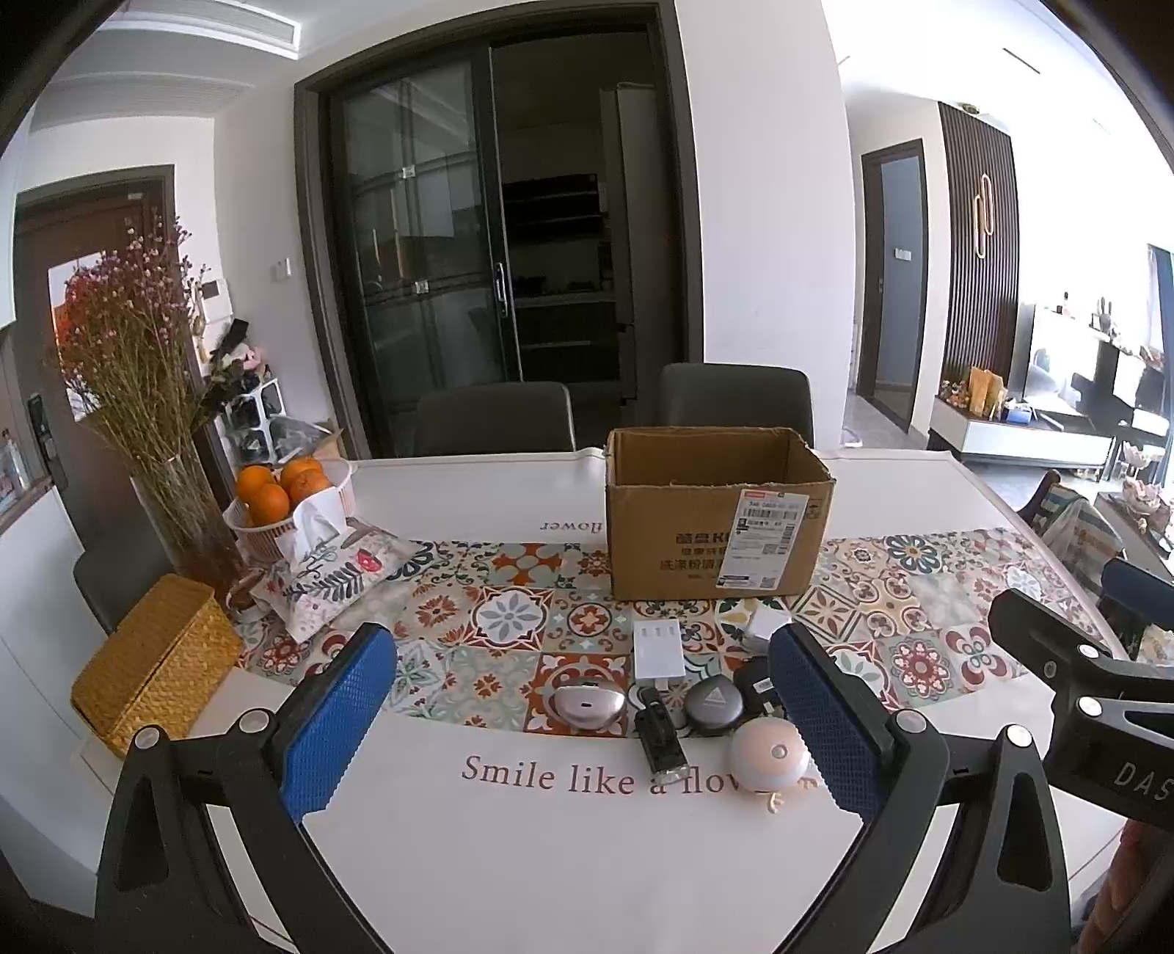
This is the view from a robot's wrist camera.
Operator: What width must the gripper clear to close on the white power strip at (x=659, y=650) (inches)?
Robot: 2.0 inches
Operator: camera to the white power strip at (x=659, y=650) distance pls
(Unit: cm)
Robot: 42.3 centimeters
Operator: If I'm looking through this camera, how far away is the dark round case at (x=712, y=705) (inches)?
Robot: 13.7 inches
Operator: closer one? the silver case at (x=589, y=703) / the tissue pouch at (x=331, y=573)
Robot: The silver case
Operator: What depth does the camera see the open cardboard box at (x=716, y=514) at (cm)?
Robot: 42.6 centimeters
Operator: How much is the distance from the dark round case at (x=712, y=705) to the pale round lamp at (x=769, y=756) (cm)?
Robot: 7.2 centimeters
